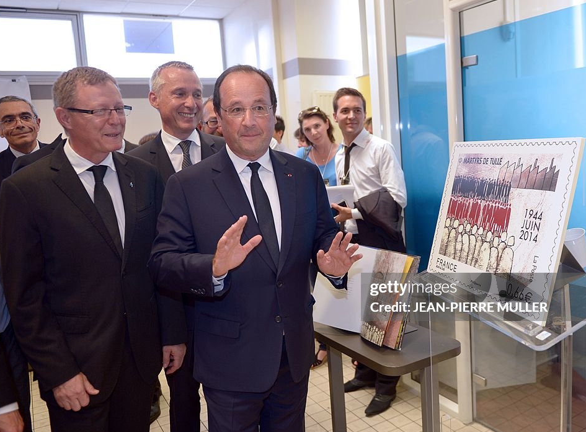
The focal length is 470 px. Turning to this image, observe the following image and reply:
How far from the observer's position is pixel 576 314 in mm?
1172

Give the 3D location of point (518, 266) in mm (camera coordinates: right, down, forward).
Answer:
(618, 138, 1289)

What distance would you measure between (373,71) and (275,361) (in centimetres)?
212

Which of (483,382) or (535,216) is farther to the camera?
(483,382)

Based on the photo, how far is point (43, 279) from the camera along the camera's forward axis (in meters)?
1.47

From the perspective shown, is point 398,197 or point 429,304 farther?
point 398,197

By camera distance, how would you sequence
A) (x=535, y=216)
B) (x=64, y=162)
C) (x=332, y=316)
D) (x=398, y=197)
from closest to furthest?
(x=535, y=216) → (x=64, y=162) → (x=332, y=316) → (x=398, y=197)

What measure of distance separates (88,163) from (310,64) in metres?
4.36

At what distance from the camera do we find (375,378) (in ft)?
9.77

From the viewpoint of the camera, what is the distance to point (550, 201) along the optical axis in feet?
4.11

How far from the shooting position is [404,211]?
9.80 feet

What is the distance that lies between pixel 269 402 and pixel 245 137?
87 centimetres

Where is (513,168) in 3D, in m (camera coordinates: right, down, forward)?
(0.66, -0.14, 1.40)

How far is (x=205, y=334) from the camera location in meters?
1.48

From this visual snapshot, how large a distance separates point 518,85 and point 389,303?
4.18 ft

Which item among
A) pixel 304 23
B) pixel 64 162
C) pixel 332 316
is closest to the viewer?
pixel 64 162

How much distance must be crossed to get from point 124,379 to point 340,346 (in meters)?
0.76

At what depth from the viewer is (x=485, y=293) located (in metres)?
1.39

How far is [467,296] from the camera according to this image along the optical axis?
144 cm

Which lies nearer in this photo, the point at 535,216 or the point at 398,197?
the point at 535,216

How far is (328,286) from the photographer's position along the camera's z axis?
6.28 ft

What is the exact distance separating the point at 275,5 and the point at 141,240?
4.82 m

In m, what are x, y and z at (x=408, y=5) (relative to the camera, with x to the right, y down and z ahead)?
(0.67, -1.23, 2.76)
